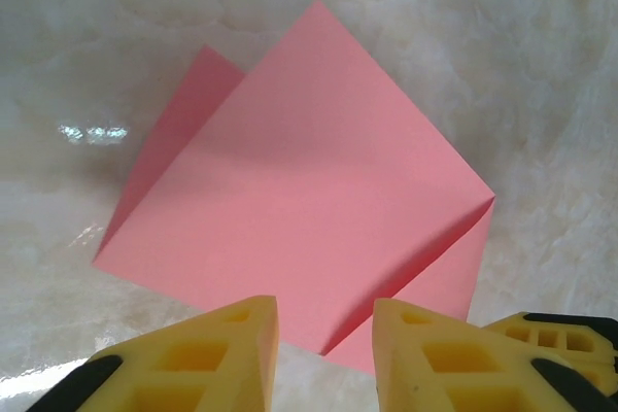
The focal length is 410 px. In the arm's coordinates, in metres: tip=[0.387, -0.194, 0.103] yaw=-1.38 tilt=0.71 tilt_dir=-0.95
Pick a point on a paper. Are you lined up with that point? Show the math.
Paper: at (284, 191)
Going straight down, the gripper lands at: (194, 225)
Gap right in the picture ~ 0.035 m
Gap up in the picture ~ 0.012 m
Picture right, in the arm's axes = (cos(yaw), sin(yaw)) = (cos(-1.38), sin(-1.38)) = (0.190, -0.982)
Picture up, in the arm's axes = (-sin(yaw), cos(yaw)) = (0.982, 0.190)
Move = gap right * picture right + gap up * picture up = 0.035 * (0.190, -0.982) + 0.012 * (0.982, 0.190) = (0.018, -0.032) m
New position = tip + move = (0.387, -0.194) + (0.018, -0.032) = (0.405, -0.226) m
Distance to move = sqrt(0.018**2 + (-0.032)**2) = 0.037 m
Lined up (within 0.02 m)? 0.037 >= 0.02, so no
